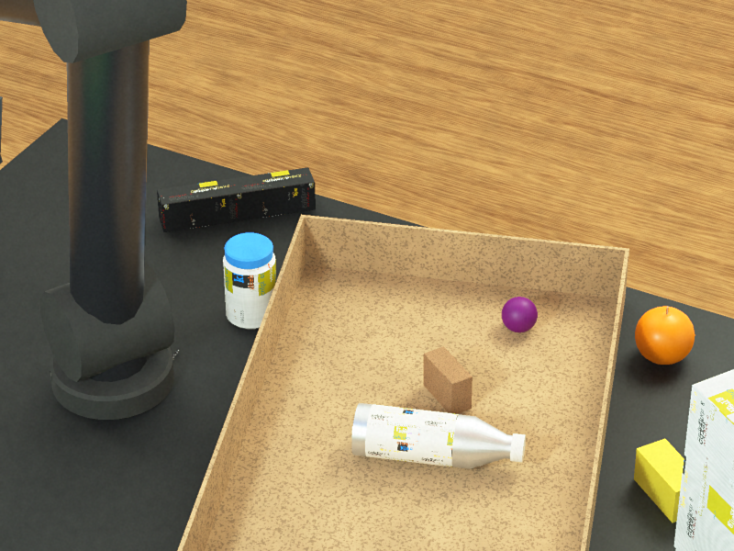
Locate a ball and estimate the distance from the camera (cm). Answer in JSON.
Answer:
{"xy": [519, 314], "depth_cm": 245.6}

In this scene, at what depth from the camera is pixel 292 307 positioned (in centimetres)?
252.6

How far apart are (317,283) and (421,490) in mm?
393

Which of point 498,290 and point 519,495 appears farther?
point 498,290

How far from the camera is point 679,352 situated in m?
2.406

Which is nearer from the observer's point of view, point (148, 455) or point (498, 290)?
point (148, 455)

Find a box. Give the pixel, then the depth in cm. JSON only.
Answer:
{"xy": [236, 199], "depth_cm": 265.4}

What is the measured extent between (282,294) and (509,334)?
0.898 ft

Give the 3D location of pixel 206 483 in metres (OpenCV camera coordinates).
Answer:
(-0.166, 0.215, 2.169)

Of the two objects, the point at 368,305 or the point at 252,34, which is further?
the point at 252,34

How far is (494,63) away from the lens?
14.973 feet

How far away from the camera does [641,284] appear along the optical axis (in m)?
3.921

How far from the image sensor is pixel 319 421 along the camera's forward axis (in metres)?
2.356

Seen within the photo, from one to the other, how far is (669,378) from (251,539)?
540mm

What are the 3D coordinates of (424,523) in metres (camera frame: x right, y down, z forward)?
(0.061, 0.263, 2.222)

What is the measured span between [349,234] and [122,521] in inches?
20.00

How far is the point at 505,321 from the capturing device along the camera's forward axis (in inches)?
97.17

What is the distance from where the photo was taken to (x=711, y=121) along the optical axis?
14.344ft

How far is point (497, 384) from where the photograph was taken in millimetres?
2407
